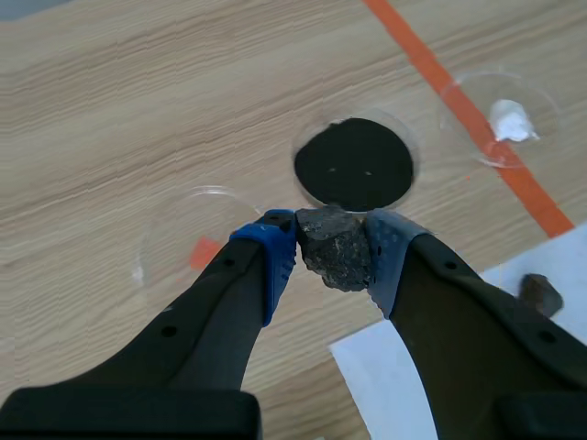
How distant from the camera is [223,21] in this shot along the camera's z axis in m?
0.322

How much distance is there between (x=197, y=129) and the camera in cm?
27.4

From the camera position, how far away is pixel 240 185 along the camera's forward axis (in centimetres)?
25.3

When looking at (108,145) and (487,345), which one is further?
(108,145)

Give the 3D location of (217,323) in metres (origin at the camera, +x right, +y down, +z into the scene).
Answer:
(-0.019, 0.023, 0.085)

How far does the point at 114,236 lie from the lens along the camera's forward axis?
0.792 ft

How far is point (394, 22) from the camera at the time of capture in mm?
313

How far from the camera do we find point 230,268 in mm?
103

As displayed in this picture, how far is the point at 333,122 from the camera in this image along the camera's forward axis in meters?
0.271

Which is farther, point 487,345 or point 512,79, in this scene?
point 512,79

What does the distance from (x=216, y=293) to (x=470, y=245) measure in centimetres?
19.1

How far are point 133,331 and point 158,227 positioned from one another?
0.223 feet

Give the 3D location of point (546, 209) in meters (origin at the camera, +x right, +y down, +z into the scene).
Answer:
(0.165, -0.011, 0.237)

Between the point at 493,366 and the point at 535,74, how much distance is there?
29.3 cm

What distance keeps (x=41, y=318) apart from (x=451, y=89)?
1.080ft

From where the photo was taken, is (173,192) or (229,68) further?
(229,68)

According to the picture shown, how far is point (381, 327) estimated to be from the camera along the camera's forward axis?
210mm

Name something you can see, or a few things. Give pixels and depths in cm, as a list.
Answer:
- dark mineral (337, 250): 14.1 cm
- empty petri dish (175, 230): 24.1 cm
